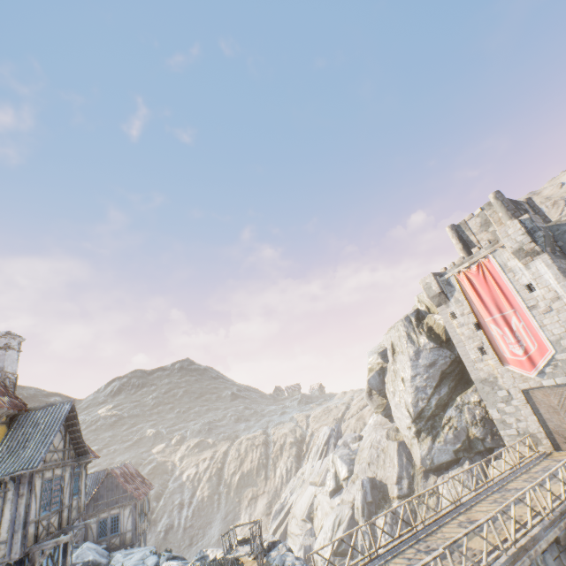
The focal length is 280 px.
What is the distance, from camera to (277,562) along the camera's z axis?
1421 centimetres

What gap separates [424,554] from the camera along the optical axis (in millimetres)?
11609

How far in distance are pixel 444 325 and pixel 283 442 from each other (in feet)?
153

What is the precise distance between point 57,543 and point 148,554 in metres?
10.6

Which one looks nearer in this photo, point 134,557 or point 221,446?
point 134,557

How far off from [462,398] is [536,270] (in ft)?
41.2

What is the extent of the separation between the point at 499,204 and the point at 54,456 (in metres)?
36.6

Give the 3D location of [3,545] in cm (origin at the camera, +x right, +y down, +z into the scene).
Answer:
(-1117, 1047, 1130)

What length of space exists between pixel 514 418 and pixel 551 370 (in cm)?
468

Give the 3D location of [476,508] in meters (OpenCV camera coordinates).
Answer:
(9.66, 11.30, 14.15)

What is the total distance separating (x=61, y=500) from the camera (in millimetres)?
14305

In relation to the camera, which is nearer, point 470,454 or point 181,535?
point 470,454

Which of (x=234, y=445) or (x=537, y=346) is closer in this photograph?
(x=537, y=346)

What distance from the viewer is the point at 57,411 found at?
1495 centimetres

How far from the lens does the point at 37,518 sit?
493 inches

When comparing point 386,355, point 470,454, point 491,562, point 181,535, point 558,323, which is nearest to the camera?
point 491,562

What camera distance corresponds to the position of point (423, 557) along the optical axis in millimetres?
11414

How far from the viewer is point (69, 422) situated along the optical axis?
15750 millimetres

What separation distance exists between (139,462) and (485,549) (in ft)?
243

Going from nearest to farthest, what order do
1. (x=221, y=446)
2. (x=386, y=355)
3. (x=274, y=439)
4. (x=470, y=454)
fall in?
(x=470, y=454)
(x=386, y=355)
(x=274, y=439)
(x=221, y=446)

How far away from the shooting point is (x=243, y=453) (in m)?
60.1

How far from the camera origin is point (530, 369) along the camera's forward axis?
19672mm

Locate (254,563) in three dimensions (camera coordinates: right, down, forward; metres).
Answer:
(-1.51, 14.77, 14.89)
